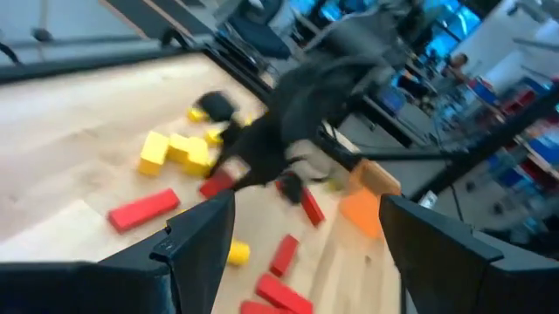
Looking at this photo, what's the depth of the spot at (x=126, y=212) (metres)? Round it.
Looks like 0.36 m.
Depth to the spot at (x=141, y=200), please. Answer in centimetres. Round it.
38 cm or so.
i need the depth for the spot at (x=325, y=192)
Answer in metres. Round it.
0.66 m or so.
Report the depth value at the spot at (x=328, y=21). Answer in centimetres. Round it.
Somewhere near 120 cm.
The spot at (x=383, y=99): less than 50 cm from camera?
No.
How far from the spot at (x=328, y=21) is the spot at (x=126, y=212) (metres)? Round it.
Around 1.14 m, point to point.
